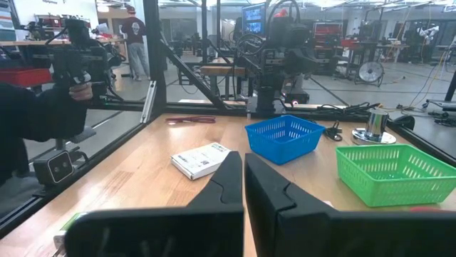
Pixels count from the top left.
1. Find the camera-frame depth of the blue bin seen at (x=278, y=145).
452 mm.
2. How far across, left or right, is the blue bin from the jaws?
86 mm to the right.
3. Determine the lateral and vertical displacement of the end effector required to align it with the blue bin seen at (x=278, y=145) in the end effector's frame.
86 mm to the right, then 138 mm down.
